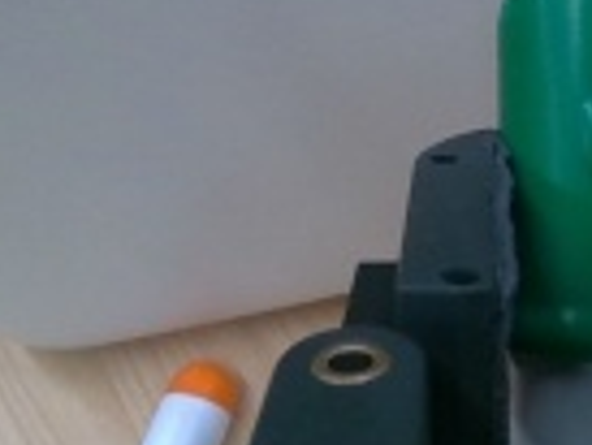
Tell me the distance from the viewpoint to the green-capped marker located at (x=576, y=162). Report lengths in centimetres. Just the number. 9.2
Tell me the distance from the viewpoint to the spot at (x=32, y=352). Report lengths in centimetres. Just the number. 23.7
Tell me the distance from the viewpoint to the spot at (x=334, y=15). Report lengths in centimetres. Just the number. 14.2
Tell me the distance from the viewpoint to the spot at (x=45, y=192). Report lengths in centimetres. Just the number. 17.2
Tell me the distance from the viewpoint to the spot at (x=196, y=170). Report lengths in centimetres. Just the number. 17.1
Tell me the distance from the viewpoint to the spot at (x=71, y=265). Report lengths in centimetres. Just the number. 19.3
